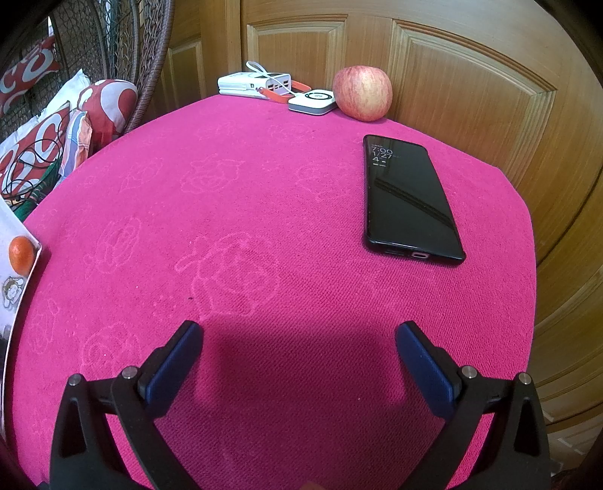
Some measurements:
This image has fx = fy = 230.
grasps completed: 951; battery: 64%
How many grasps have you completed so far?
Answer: 951 grasps
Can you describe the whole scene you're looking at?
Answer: I see a surface covered in a bright pink cloth, with a dark smartphone on the right and an apple beside some white electronic items at the back. Wooden panelling stands behind it, and red-and-white patterned fabric is bunched up on the left. My two gripper fingers are open at the bottom of the view.
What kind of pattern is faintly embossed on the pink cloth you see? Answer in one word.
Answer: Floral
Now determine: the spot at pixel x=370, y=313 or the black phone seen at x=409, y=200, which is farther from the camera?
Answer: the black phone seen at x=409, y=200
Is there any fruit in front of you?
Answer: Yes, there is an apple near the far edge of the pink surface.
